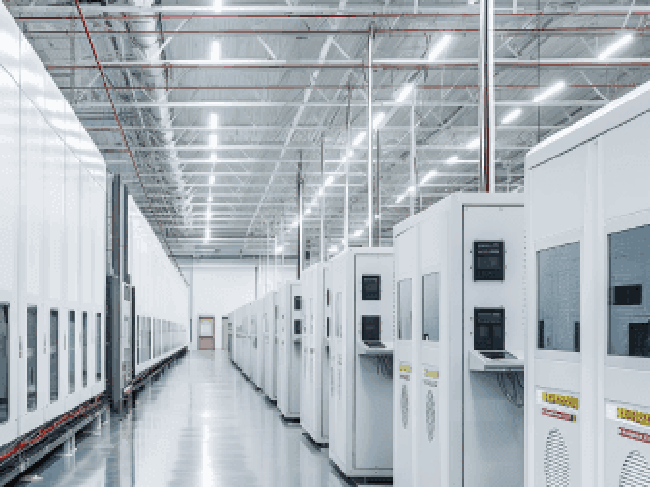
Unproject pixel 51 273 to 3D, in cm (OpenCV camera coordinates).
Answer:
(-276, 30, 799)

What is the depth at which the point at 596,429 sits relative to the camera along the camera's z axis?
3414 millimetres

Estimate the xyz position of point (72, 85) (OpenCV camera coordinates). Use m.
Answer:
(-3.86, -2.42, 12.27)

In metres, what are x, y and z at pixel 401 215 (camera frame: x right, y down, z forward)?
(2.88, -1.07, 33.35)

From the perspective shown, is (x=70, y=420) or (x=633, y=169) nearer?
(x=633, y=169)

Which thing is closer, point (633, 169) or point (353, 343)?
point (633, 169)

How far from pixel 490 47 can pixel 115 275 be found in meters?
7.54

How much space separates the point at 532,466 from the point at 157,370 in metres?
21.2

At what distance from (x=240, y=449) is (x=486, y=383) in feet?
18.8

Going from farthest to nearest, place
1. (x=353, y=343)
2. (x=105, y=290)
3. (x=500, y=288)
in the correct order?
(x=105, y=290) > (x=353, y=343) > (x=500, y=288)

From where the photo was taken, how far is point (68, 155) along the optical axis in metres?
9.15

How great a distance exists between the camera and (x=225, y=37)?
1345cm

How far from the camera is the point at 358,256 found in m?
8.34

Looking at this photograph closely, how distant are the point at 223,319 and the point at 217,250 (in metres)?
3.81

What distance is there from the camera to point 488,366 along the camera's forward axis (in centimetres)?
494

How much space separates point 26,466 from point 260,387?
43.4ft

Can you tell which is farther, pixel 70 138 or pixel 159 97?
pixel 159 97

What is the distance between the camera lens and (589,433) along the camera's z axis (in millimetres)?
3460

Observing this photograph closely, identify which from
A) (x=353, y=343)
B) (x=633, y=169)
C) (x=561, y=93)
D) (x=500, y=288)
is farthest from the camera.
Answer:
(x=561, y=93)

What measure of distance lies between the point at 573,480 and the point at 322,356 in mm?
6338

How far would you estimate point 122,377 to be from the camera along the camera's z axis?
12.9 metres

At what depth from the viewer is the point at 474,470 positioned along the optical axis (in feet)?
16.8

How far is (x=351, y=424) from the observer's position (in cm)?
804
